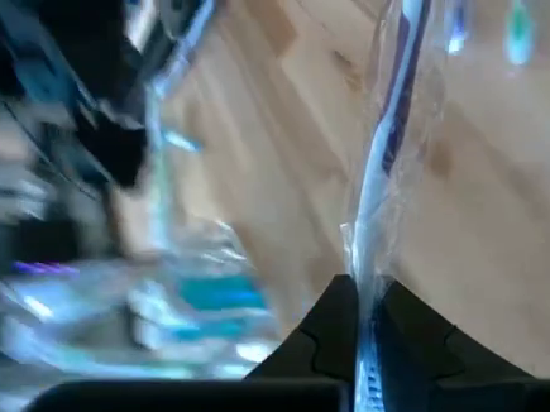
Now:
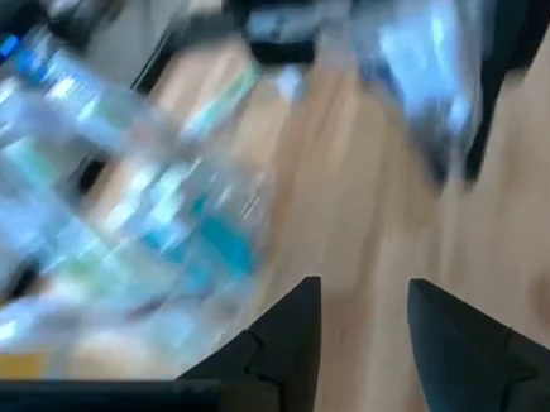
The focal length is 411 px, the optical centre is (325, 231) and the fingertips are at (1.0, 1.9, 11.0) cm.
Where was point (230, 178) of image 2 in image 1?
[202, 252]
